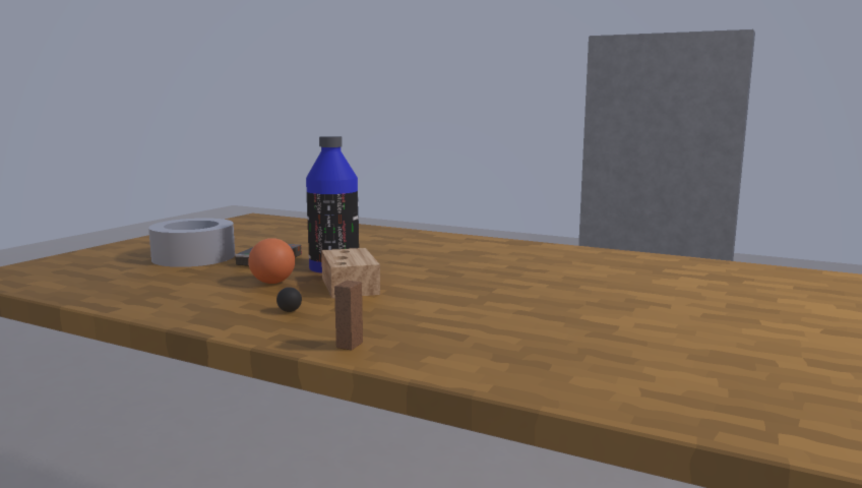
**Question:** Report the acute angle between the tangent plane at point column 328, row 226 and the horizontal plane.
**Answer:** 90°

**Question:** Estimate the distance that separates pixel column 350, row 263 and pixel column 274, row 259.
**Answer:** 0.097 metres

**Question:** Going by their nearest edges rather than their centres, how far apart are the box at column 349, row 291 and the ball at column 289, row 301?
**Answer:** 0.104 metres

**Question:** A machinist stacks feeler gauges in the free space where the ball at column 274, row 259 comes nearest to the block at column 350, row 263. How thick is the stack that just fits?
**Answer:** 0.034 metres

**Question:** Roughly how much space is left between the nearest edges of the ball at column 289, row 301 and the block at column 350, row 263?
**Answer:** 0.050 metres

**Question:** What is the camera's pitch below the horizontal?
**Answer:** 12°

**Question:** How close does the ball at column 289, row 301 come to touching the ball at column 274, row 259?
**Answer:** 0.084 metres

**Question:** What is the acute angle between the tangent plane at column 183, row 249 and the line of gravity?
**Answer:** 0°

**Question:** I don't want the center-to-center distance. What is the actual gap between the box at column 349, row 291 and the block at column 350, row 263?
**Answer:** 0.145 metres

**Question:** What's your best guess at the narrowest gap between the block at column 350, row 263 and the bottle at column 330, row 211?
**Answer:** 0.021 metres

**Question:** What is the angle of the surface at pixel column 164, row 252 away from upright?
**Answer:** 0°

